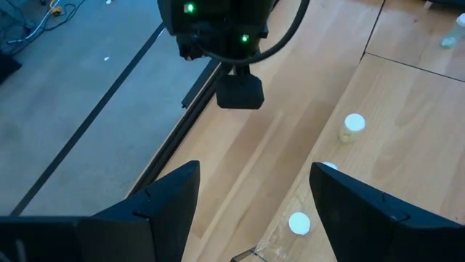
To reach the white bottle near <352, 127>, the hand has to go right.
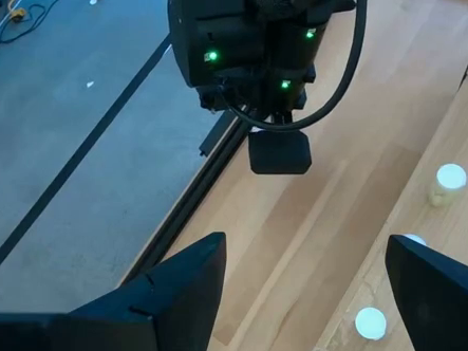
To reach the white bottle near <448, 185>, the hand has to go right.
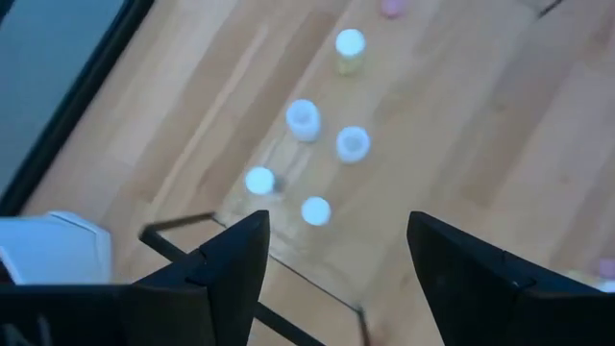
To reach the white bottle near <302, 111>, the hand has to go left.
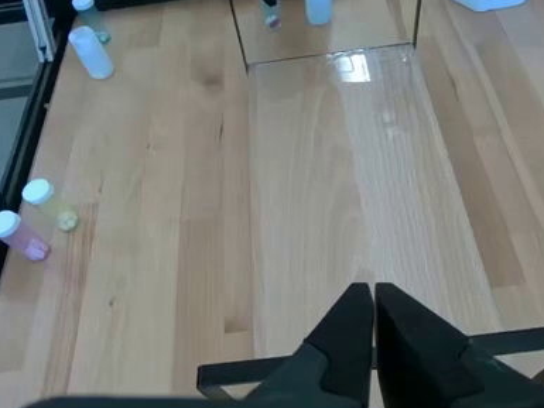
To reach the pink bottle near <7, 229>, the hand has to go left.
